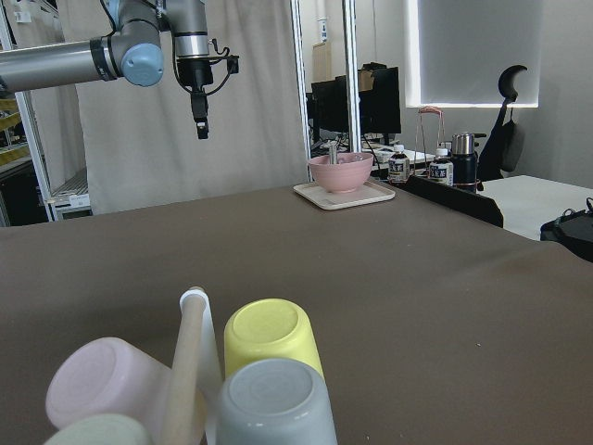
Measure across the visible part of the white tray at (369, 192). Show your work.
True size ≈ 26.0 cm
Edges: (302, 196), (394, 196)
Size in pixels = 394 - 302 = 92 px
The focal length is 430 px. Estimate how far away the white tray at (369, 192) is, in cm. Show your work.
Depth = focal length · true size / size in pixels = 430 · 26.0 / 92 = 121.5 cm
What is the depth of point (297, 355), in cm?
27.1
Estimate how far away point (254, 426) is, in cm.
20.4
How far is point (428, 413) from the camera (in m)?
0.414
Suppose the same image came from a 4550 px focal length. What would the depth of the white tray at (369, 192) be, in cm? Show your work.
Depth = focal length · true size / size in pixels = 4550 · 26.0 / 92 = 1285.9 cm
